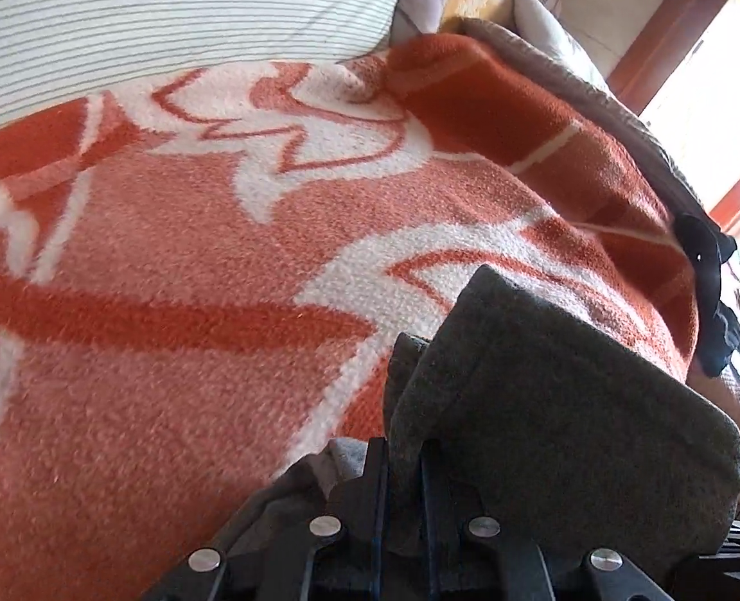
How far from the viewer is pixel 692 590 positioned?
66 millimetres

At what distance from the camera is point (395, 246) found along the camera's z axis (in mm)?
352

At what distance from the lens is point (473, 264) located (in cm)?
37.6

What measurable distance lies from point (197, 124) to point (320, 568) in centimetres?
46.6

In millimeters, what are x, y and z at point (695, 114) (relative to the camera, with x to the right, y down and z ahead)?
(1531, -983, 1285)

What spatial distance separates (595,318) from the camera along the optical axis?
408 mm

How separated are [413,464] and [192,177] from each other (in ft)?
1.075

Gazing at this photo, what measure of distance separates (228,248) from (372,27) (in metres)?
0.518

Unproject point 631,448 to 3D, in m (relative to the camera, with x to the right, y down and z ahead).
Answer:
(0.073, 0.040, 0.088)

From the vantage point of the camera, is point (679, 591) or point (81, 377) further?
point (81, 377)

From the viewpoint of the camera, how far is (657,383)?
3.44 inches

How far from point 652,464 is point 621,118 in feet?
2.646

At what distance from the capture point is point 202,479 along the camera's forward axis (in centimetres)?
18.8

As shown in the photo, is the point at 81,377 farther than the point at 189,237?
No

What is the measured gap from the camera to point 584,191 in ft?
1.852

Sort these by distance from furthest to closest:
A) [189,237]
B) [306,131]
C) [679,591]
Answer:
1. [306,131]
2. [189,237]
3. [679,591]

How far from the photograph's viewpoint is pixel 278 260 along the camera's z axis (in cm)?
29.7
